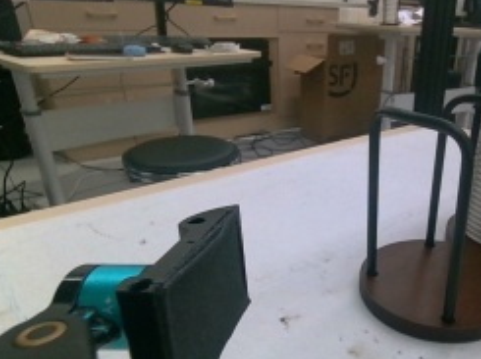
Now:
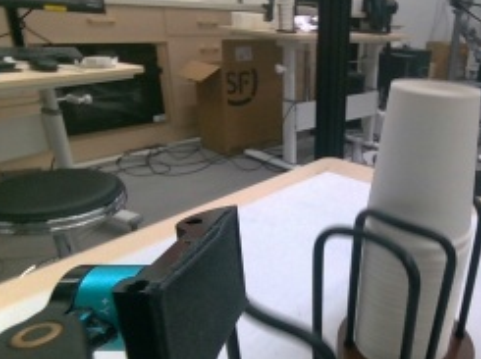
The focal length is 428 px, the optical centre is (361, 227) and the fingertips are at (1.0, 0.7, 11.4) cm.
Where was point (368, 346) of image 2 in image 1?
[475, 229]
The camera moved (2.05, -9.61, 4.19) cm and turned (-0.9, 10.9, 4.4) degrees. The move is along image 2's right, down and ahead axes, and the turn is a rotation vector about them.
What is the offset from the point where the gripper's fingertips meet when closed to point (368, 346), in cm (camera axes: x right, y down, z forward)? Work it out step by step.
Match in image 1: (475, 229)
Lens distortion: small
Without the rotation = (475, 229) rotated by (0.9, -10.9, -4.4) degrees = (391, 217)
Shift in y = 217 - 346 = -129 px
Pixels from centre = 217 - 227 = -10 px
Depth = (focal length × move down - pixels from centre × move ahead) / shift = (428 × (-9.61) - (-10) × 4.19) / (-129) = (-4113.08 - (-41.9)) / (-129) = -4071.18 / (-129) = 31.6 cm
Right of the camera = (x - centre x) × depth / focal length = (368 - 361) × 31.6 / 428 = 0.5 cm
Down from the camera = (y - centre y) × depth / focal length = (346 - 227) × 31.6 / 428 = 8.8 cm
From the fingertips = (right, down, depth) - fingertips = (0.5, 8.8, 31.6) - (1.0, 0.7, 11.4) = (-0.5, 8.1, 20.2) cm
Between the fingers? no
